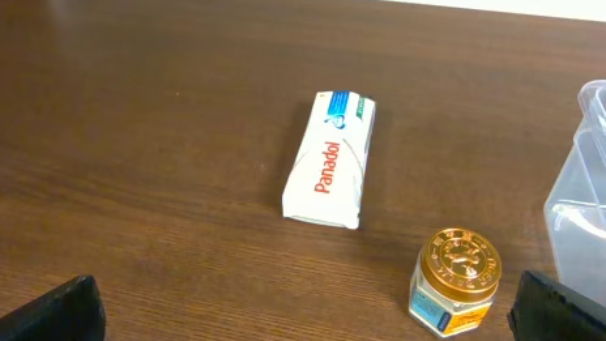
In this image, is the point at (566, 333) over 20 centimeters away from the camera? Nope
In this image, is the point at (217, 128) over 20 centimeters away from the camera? Yep
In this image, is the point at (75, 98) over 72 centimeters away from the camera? Nope
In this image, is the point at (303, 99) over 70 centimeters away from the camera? Nope
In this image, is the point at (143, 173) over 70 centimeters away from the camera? Nope
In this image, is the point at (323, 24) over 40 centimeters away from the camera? Yep
